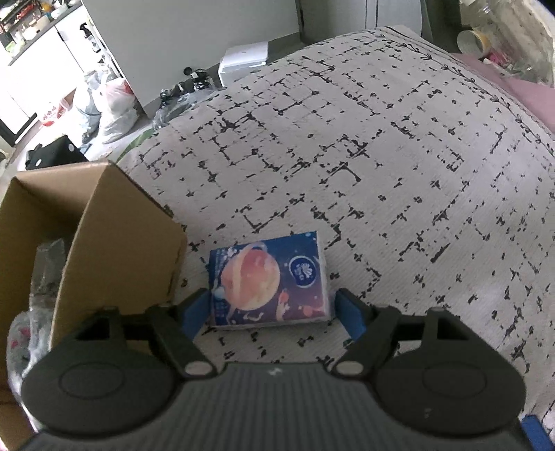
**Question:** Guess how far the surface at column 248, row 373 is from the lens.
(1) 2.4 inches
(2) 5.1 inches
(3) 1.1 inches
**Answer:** 1

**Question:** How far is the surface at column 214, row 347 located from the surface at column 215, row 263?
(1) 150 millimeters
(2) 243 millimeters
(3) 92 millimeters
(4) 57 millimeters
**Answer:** 4

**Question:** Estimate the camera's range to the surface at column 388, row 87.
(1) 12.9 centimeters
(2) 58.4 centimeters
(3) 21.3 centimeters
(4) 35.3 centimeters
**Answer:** 3

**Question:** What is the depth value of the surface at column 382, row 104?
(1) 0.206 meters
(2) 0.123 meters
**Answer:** 1

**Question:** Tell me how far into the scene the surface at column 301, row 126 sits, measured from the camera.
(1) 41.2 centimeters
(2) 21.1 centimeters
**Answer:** 2

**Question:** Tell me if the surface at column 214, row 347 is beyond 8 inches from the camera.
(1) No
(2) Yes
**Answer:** 1

